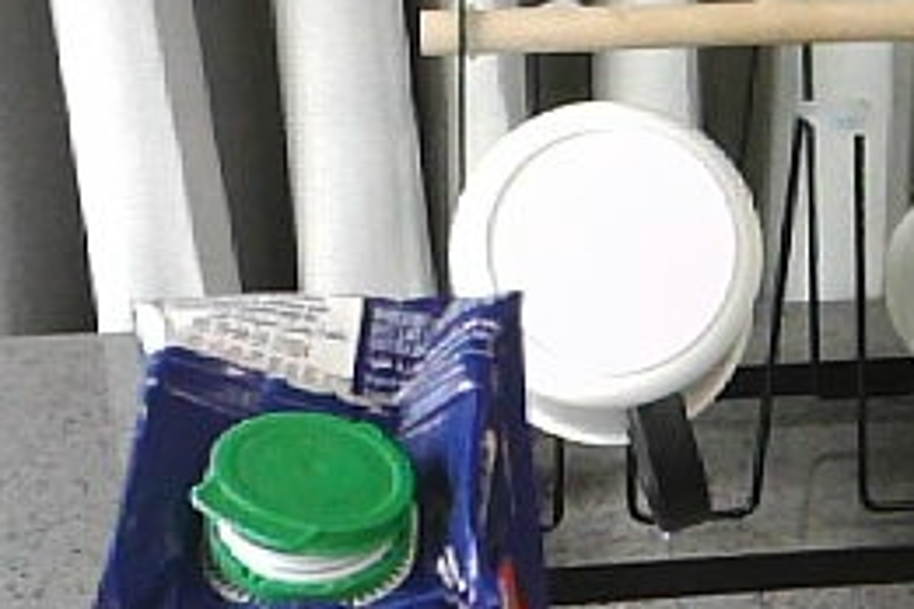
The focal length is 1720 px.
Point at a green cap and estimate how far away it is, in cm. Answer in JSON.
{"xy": [302, 495], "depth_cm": 25.2}
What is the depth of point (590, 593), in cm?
54.2
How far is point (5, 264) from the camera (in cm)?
71.6
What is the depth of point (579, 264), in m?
0.466
